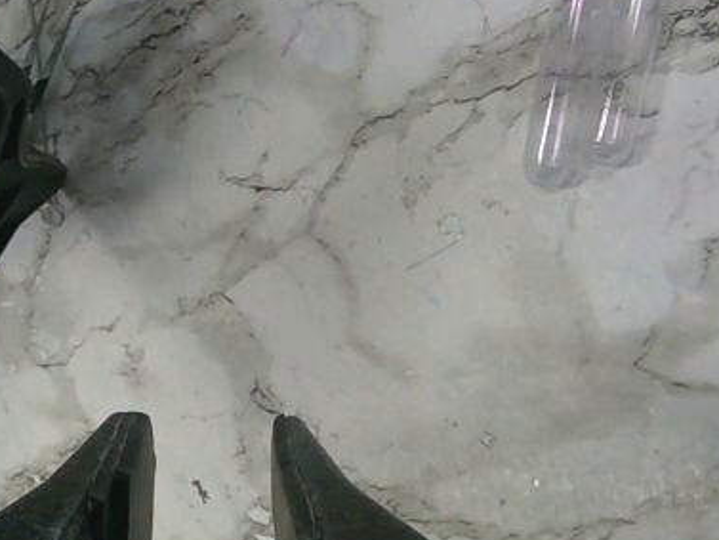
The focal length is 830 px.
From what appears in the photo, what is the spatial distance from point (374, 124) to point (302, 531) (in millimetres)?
169

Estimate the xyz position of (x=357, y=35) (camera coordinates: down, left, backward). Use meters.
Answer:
(-0.067, 0.002, -0.244)

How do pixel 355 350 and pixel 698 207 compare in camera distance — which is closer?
pixel 698 207

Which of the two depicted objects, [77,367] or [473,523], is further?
[77,367]

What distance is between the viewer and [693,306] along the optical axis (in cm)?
20.5

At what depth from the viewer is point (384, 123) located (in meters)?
0.241

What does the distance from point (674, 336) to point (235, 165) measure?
0.139 meters

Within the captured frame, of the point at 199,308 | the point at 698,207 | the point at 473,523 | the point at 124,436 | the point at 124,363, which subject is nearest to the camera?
the point at 124,436

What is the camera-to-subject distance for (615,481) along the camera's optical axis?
0.216 metres

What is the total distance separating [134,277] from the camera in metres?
0.295

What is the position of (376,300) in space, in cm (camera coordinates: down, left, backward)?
(0.9, -0.4, -24.6)

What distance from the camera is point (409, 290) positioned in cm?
24.1

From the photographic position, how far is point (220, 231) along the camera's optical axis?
274 millimetres

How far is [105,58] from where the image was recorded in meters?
0.295

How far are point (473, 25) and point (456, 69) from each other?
12 mm

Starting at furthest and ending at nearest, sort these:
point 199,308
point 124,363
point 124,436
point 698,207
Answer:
point 124,363, point 199,308, point 698,207, point 124,436

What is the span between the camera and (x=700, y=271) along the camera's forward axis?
0.204 m

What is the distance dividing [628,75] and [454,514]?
0.407ft

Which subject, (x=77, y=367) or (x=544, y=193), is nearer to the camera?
(x=544, y=193)

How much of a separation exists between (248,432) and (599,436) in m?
0.113

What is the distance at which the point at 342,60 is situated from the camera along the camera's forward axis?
0.247 m

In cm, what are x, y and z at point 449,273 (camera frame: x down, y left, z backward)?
(0.1, -2.4, -23.4)

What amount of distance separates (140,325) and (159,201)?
4.6 cm
